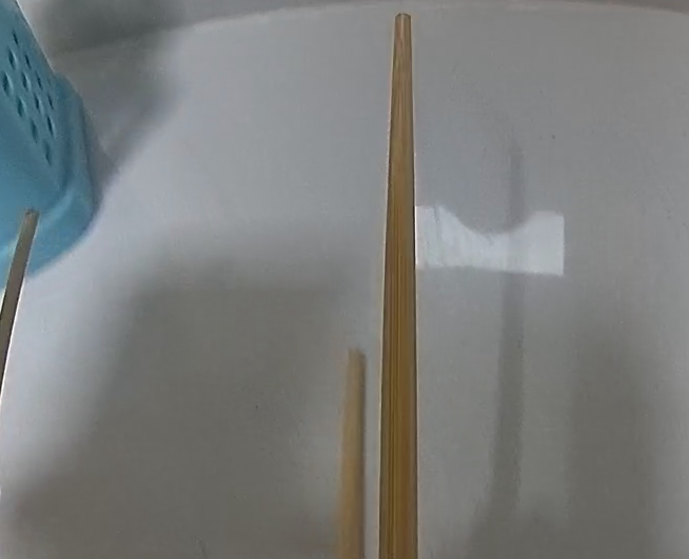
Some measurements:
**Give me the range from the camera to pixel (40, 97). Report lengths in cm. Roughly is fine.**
~30 cm

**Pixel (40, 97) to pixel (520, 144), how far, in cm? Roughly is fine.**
~23 cm

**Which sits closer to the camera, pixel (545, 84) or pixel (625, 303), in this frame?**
Pixel (625, 303)

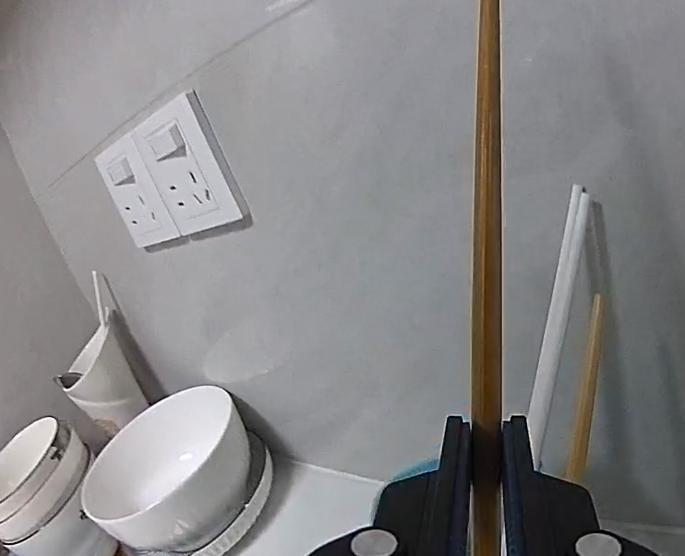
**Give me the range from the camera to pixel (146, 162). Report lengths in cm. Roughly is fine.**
~39 cm

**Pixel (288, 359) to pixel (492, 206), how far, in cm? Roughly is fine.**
~31 cm

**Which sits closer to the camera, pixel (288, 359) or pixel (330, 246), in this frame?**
Pixel (330, 246)

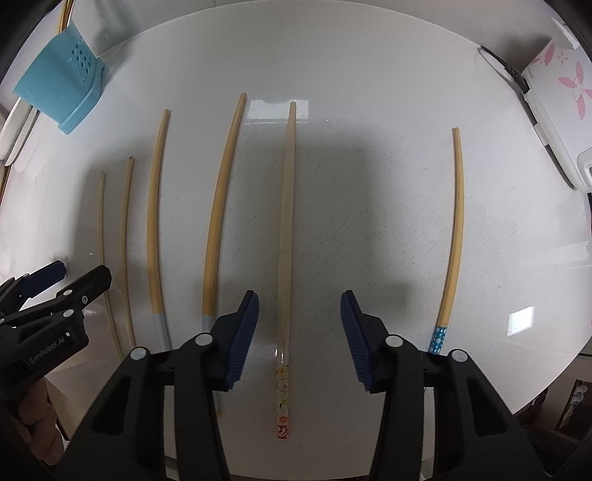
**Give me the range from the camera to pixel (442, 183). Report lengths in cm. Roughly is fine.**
~14 cm

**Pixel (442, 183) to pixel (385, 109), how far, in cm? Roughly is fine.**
~7 cm

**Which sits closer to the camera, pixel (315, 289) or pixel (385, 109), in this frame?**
Pixel (315, 289)

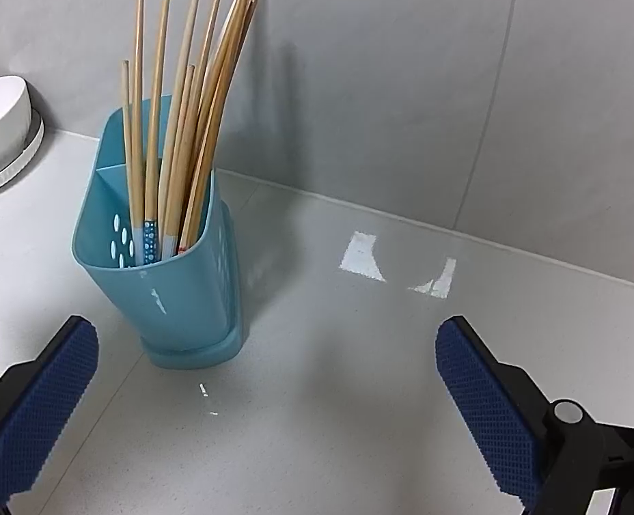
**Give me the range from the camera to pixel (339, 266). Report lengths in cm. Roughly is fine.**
~36 cm

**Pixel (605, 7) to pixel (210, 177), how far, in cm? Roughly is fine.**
~28 cm

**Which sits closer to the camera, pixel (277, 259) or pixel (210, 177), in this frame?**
Pixel (210, 177)

